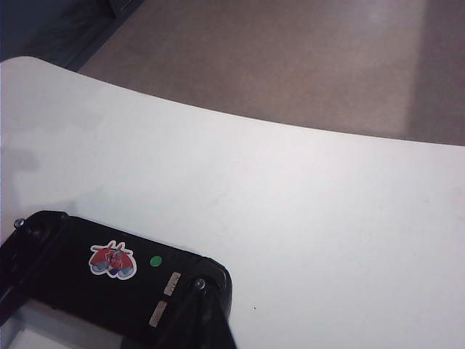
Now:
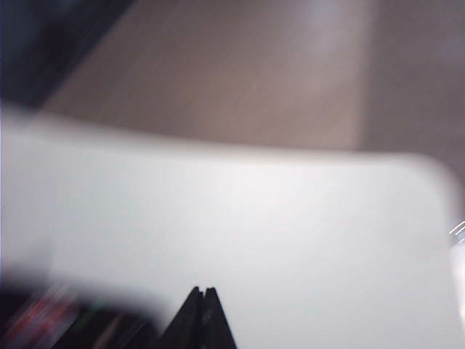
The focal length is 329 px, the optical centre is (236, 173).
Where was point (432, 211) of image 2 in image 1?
out of view
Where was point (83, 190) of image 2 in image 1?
[145, 143]
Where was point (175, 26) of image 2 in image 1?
out of view
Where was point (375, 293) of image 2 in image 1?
[437, 280]
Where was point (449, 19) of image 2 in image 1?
out of view
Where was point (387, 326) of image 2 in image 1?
[446, 314]
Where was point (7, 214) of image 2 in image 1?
[74, 159]
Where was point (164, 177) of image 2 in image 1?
[224, 138]
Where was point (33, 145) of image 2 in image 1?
[97, 94]
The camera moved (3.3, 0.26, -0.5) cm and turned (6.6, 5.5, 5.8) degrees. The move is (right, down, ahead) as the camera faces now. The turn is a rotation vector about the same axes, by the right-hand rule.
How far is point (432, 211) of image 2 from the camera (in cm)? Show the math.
Match in image 1: out of view, so can't triangulate
Depth by eye ≈ 35.5 cm
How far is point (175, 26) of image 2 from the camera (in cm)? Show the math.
Match in image 1: out of view, so can't triangulate
Depth by eye ≈ 217.4 cm
